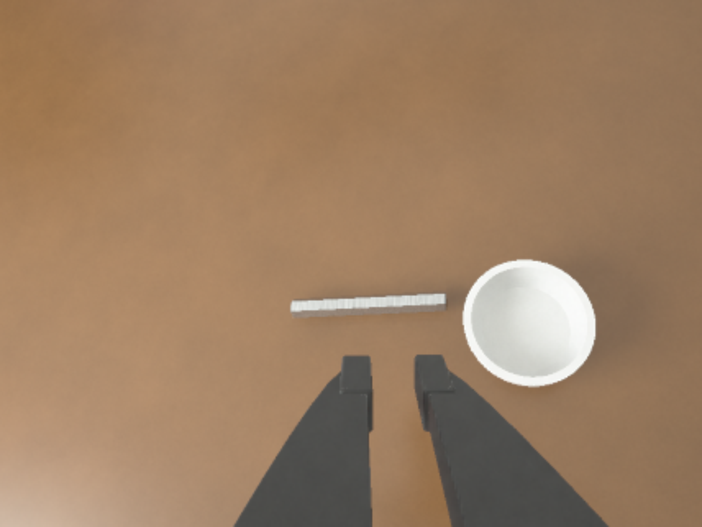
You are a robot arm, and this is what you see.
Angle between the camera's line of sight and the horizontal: 67°
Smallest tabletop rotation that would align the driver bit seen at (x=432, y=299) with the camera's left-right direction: 1°
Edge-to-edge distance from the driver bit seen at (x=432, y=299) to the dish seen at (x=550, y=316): 1.1 centimetres
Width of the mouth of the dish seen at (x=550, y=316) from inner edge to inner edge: 4.6 centimetres
